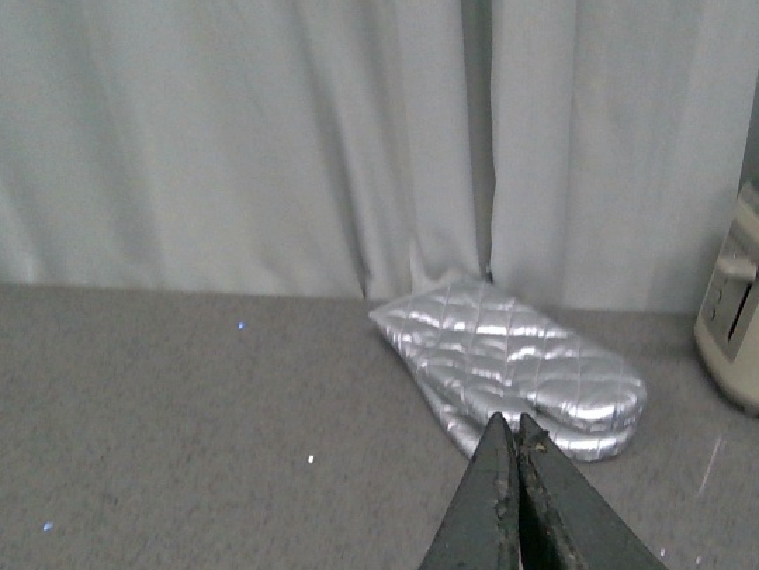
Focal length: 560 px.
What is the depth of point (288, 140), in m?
0.576
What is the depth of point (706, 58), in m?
0.505
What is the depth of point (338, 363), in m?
0.572
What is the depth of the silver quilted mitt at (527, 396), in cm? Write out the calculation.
Actual size ≈ 27.5 cm
Edges: (373, 311), (621, 449)
Apparent size = √((621 - 373)² + (449 - 311)²) = 284 px
Distance from the camera = focal length · actual size / apparent size = 560 · 27.5 / 284 = 54.2 cm
